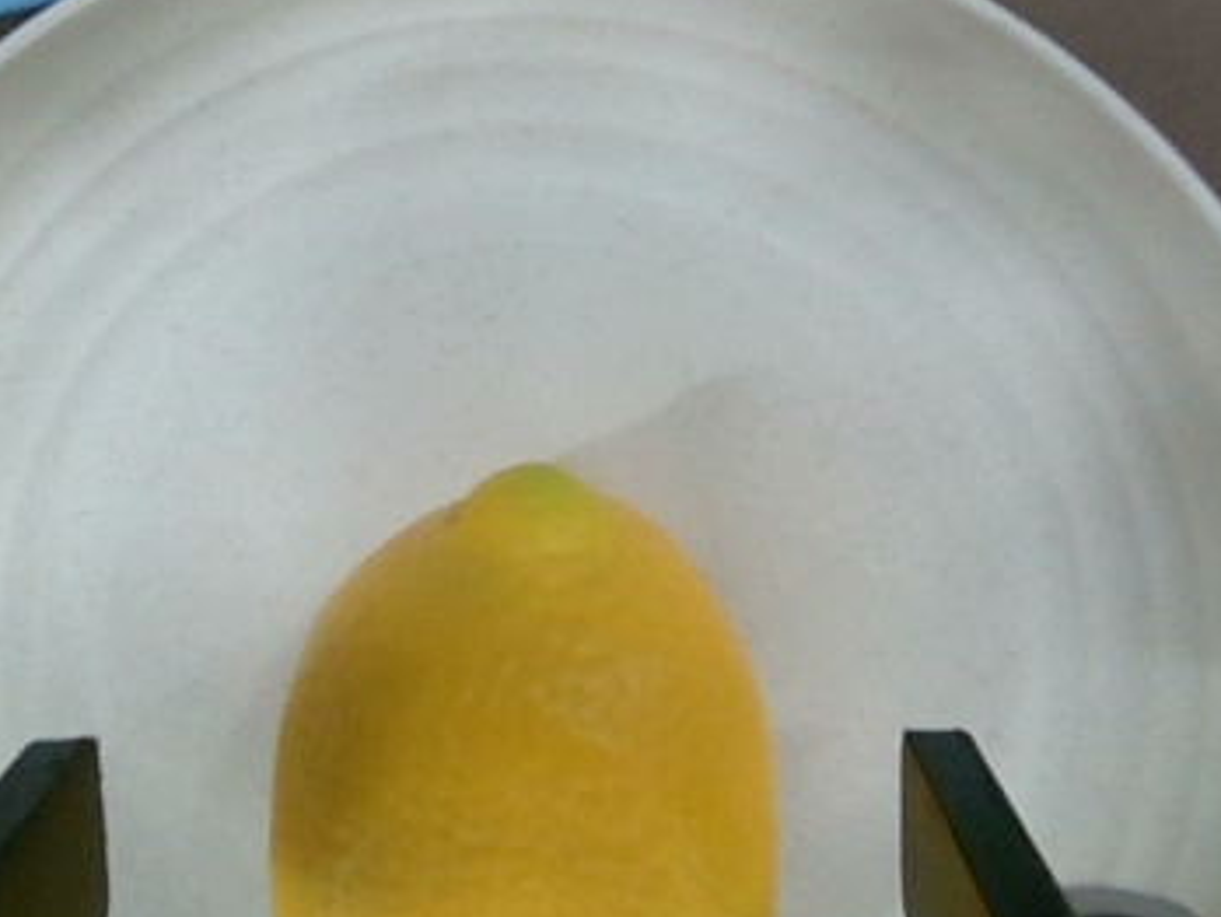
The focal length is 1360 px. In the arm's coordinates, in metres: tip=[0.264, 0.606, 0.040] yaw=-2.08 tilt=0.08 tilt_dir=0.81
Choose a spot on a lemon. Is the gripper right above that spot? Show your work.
Lemon: at (523, 792)
Where the gripper would land: (504, 757)
Offset right in the image ≈ 0.004 m
Offset up in the image ≈ 0.000 m
Image right, in the arm's axes = (cos(yaw), sin(yaw)) = (cos(-2.08), sin(-2.08)) = (-0.487, -0.873)
Image up, in the arm's axes = (-sin(yaw), cos(yaw)) = (0.873, -0.487)
Move = offset right × image right + offset up × image up = 0.004 × (-0.487, -0.873) + 0.000 × (0.873, -0.487) = (-0.002, -0.003) m
New position = tip + move = (0.264, 0.606) + (-0.002, -0.003) = (0.262, 0.603) m
Length of the move = √((-0.002)² + (-0.003)²) = 0.004 m
Lined up (within 0.02 m)? 0.004 < 0.02, so yes
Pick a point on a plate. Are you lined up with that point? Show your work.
Plate: at (1110, 327)
Where the gripper would land: (504, 757)
Offset right in the image ≈ 0.075 m
Offset up in the image ≈ 0.050 m
Image right, in the arm's axes = (cos(yaw), sin(yaw)) = (cos(-2.08), sin(-2.08)) = (-0.487, -0.873)
Image up, in the arm's axes = (-sin(yaw), cos(yaw)) = (0.873, -0.487)
Move = offset right × image right + offset up × image up = 0.075 × (-0.487, -0.873) + 0.050 × (0.873, -0.487) = (0.007, -0.090) m
New position = tip + move = (0.264, 0.606) + (0.007, -0.090) = (0.271, 0.516) m
Length of the move = √(0.007² + (-0.090)²) = 0.090 m
Lined up (within 0.02 m)? 0.090 ≥ 0.02, so no
